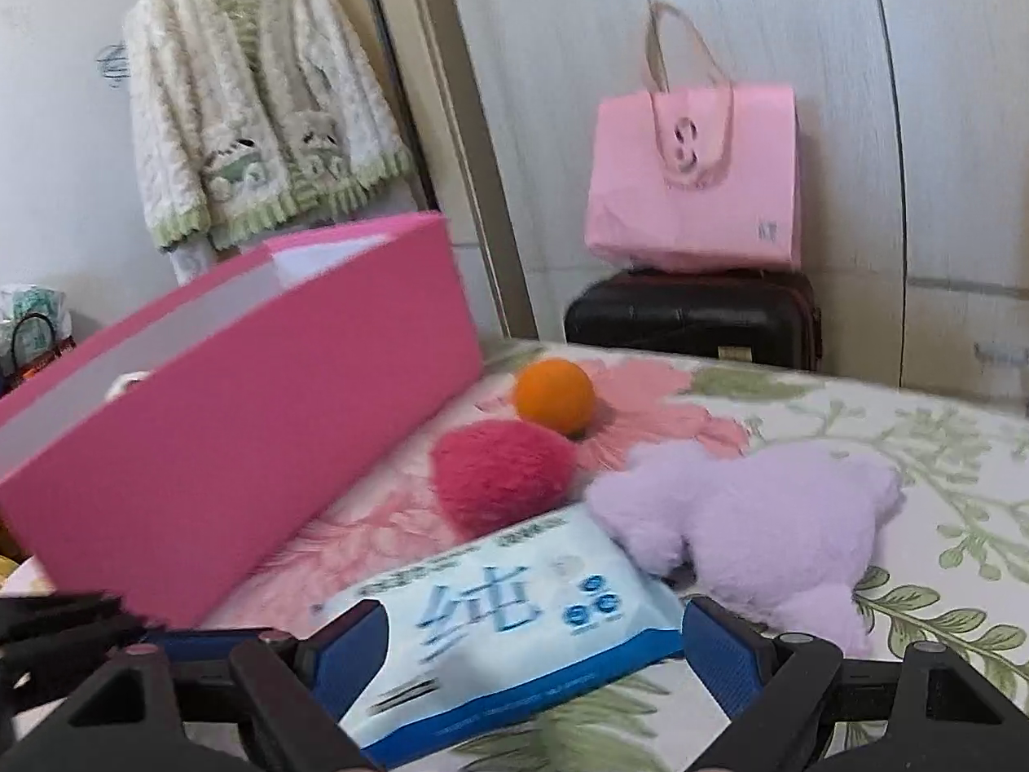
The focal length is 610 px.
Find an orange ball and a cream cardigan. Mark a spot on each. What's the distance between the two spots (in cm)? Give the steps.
Orange ball: pixel (553, 392), depth ≈ 29.4 cm
Cream cardigan: pixel (259, 112), depth ≈ 93.1 cm
Offset across the image ≈ 84.7 cm
Depth offset = 93.1 - 29.4 = 63.7 cm
Distance = √(offset across the image² + depth offset²) = √(84.7² + 63.7²) = 106.0 cm
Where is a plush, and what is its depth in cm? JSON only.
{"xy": [776, 528], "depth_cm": 17.7}
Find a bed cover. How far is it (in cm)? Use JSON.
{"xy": [992, 562], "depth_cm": 18.0}
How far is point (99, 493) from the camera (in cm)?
19.6
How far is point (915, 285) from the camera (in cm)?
76.8
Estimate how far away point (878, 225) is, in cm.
74.6
